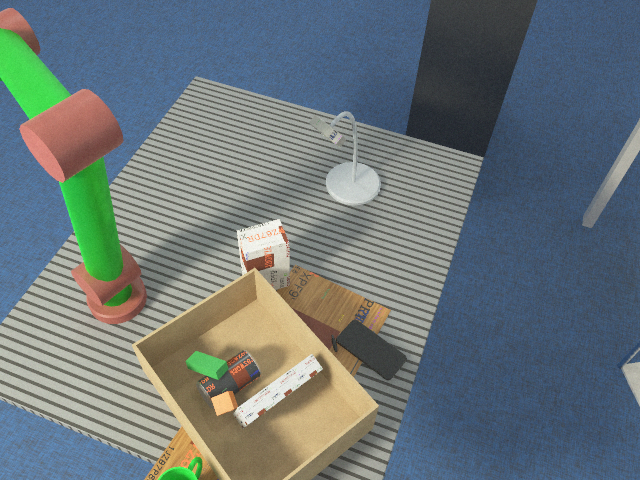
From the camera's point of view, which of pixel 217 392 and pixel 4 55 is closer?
pixel 4 55

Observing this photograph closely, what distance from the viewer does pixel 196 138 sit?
5.796ft

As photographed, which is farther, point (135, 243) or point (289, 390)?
point (135, 243)

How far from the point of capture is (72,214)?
3.544 ft

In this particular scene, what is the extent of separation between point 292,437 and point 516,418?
1181 millimetres

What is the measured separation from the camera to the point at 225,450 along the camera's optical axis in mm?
1244

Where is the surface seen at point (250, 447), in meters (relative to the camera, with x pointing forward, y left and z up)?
(1.249, 0.138, -0.412)

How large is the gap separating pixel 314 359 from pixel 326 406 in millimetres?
117

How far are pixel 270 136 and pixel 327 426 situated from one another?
85.3 cm

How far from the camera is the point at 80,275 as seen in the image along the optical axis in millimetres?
1293

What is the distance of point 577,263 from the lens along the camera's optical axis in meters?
2.56

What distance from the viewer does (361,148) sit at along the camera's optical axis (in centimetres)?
176.2

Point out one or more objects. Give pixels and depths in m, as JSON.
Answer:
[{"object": "block", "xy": [224, 403], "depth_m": 1.193}]

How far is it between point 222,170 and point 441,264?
0.63 metres

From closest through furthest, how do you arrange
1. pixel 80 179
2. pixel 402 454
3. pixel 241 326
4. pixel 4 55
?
1. pixel 80 179
2. pixel 4 55
3. pixel 241 326
4. pixel 402 454

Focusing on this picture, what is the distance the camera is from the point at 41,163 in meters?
0.95

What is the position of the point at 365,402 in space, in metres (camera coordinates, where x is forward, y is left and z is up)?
(1.219, -0.088, -0.315)

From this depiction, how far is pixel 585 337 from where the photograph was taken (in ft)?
7.74
